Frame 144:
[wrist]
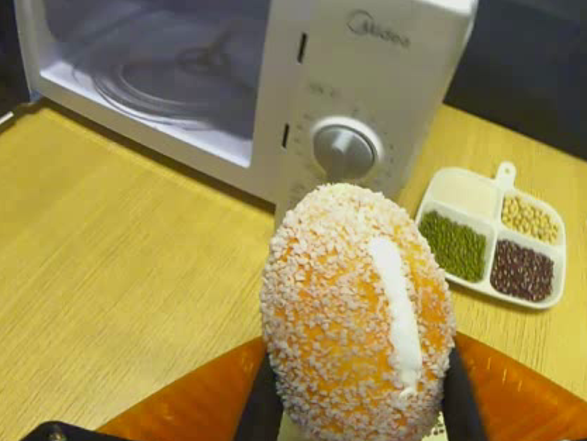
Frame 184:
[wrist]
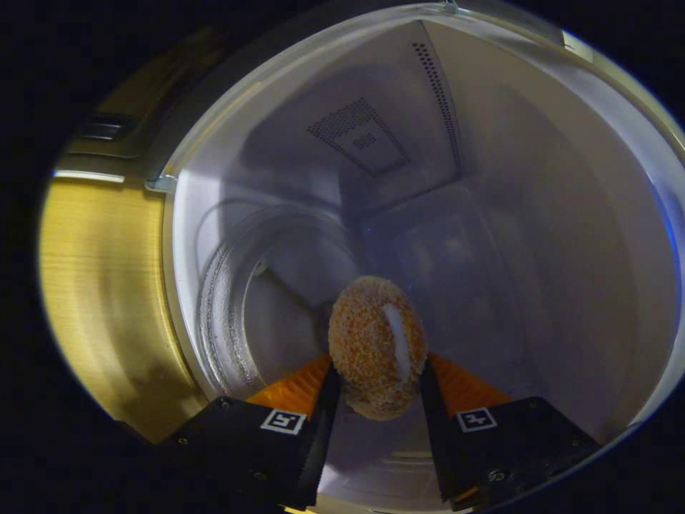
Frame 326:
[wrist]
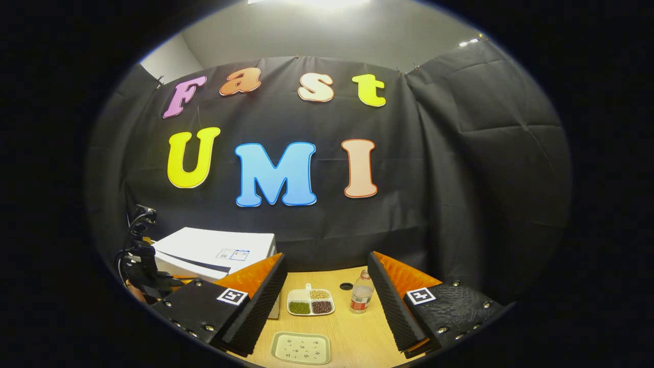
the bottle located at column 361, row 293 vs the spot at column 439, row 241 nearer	the bottle located at column 361, row 293
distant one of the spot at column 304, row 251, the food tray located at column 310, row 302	the spot at column 304, row 251
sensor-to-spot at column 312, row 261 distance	64.0 centimeters
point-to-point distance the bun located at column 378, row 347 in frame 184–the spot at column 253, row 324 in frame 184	7.5 centimeters
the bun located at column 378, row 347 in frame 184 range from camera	10.1 centimeters
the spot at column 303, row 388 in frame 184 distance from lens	9.2 centimeters
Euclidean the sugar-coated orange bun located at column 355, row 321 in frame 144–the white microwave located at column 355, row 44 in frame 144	15.7 centimeters
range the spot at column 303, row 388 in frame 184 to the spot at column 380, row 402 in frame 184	4.1 centimeters
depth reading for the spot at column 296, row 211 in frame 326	63.7 centimeters
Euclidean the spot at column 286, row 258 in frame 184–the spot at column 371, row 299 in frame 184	8.2 centimeters
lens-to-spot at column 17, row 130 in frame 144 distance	39.9 centimeters
